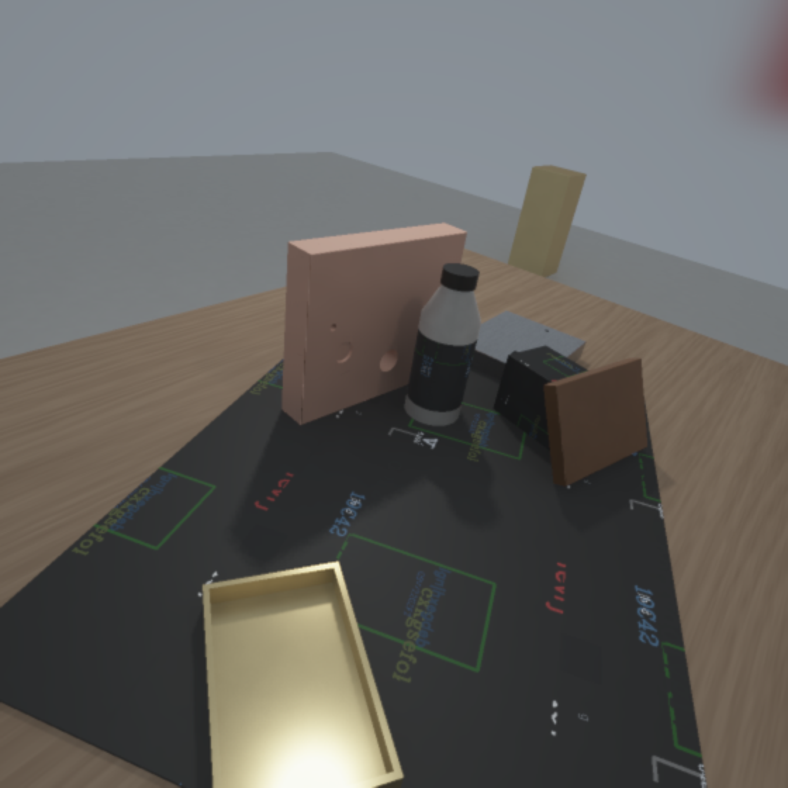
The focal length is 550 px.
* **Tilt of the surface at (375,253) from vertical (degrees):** 1°
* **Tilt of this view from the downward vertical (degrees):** 58°
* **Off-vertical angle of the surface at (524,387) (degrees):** 0°
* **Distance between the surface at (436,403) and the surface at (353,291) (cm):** 12.1 centimetres
